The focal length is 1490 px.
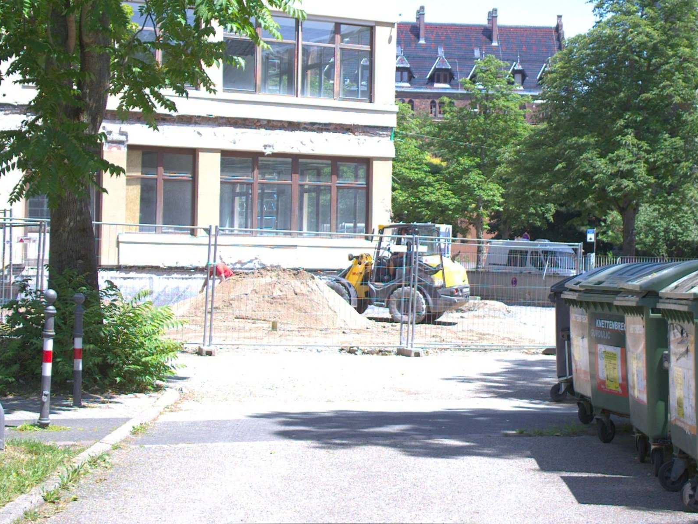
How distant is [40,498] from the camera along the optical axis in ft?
27.8

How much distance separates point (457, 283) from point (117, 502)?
28064 millimetres

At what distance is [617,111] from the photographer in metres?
55.2

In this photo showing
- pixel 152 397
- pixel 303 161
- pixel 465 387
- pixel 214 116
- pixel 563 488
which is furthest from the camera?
pixel 303 161

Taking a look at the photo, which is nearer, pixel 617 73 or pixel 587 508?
pixel 587 508

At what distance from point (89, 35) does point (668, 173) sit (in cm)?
4254

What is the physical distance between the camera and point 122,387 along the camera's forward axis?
588 inches

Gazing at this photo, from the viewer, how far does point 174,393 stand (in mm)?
15206

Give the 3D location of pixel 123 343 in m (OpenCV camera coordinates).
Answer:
(-2.30, 0.82, 15.23)

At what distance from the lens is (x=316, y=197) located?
51989mm

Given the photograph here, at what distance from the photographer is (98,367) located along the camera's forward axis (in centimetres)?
1400

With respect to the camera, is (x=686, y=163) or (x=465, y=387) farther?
(x=686, y=163)

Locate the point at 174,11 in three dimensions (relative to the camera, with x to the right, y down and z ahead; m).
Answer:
(-1.75, -2.49, 14.97)

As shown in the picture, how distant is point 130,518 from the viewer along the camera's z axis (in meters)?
8.09

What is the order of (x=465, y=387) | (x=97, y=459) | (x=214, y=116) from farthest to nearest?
(x=214, y=116), (x=465, y=387), (x=97, y=459)

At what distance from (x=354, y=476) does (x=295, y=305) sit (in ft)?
79.6

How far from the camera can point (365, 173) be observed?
46.4 meters

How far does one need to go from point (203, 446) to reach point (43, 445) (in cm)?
144

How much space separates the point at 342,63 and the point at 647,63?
12.3 meters

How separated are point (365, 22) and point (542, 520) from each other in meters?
38.8

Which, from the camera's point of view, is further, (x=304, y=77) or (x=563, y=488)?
(x=304, y=77)

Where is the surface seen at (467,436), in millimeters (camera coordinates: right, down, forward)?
(1005, 1458, 12631)

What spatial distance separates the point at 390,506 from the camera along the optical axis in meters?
8.73
